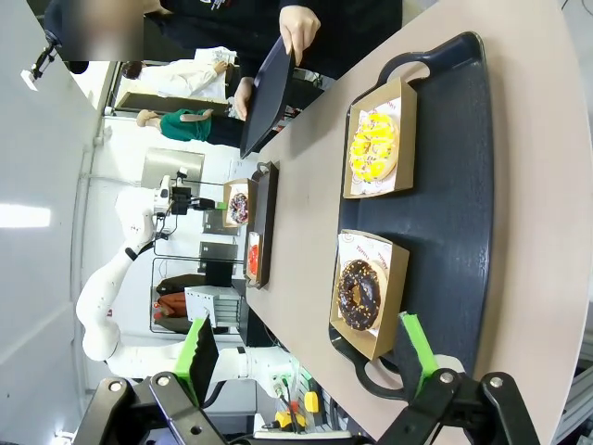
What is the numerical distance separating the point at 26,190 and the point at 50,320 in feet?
4.538

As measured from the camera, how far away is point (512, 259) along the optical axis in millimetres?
252

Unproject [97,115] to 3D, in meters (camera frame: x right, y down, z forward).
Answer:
(-2.695, -1.555, 3.814)

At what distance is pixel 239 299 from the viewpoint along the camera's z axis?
2.177 metres

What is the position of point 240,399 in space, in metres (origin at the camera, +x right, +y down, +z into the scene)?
(-0.792, 2.346, 4.254)

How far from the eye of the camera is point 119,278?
0.937m

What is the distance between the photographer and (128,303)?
3.898 m

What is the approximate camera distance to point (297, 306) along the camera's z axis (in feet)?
2.408

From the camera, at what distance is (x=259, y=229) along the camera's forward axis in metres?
1.119

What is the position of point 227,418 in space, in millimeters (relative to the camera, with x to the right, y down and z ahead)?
(-981, 2639, 4163)

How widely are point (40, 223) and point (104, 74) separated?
234.6 centimetres

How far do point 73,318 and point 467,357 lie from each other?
171.88 inches

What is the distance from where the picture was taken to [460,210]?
0.310 metres

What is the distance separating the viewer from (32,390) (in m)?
2.119

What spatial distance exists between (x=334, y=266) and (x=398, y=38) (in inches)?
15.51

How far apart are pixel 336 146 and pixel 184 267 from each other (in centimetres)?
396.6

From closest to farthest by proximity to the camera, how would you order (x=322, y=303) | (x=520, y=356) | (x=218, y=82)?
(x=520, y=356) < (x=322, y=303) < (x=218, y=82)

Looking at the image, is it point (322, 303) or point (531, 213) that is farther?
point (322, 303)

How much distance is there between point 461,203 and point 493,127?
0.083 metres

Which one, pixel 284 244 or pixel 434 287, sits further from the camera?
pixel 284 244

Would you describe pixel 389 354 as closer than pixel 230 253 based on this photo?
Yes

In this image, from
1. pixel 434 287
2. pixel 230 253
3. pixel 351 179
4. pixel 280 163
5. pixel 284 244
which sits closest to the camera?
pixel 434 287

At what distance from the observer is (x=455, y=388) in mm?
91
